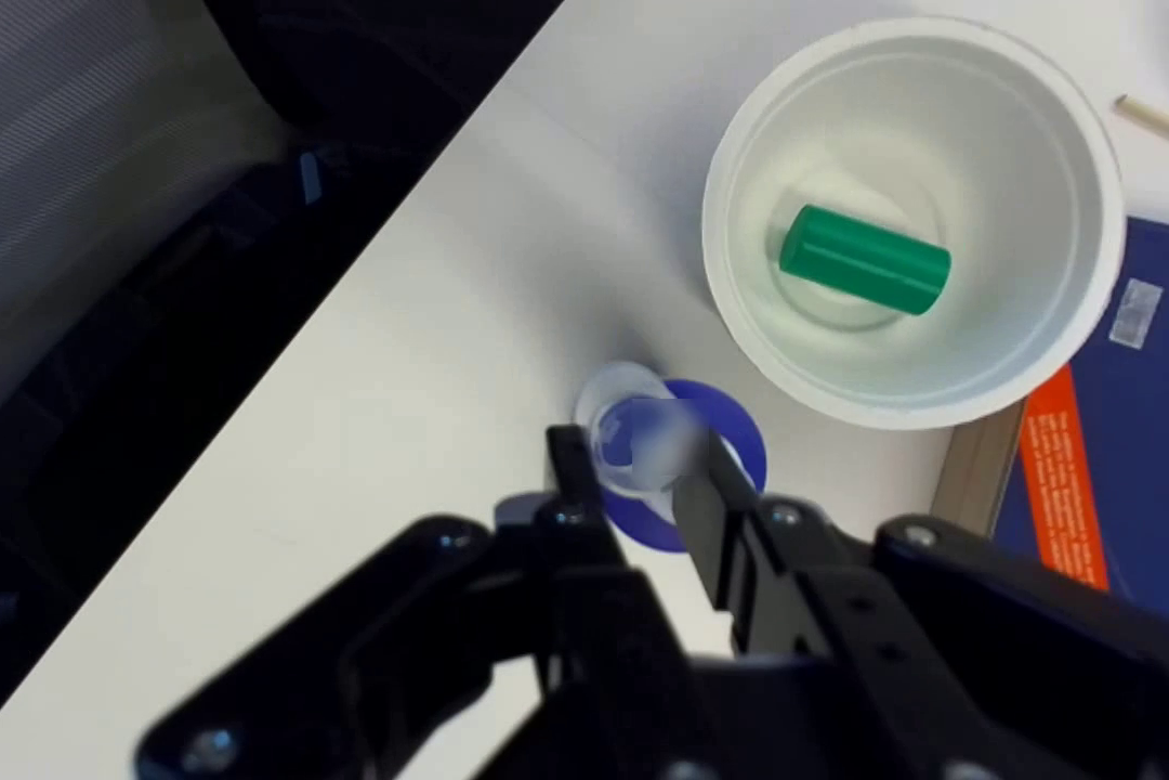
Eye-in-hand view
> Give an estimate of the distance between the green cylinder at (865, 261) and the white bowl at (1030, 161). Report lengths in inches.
3.0in
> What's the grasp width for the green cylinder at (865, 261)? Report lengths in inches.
1.2in
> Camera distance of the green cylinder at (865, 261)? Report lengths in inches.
13.1in
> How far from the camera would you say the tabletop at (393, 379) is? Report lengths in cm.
37.7cm
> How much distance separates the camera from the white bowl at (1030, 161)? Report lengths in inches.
12.8in
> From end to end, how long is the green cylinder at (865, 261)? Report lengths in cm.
6.7cm
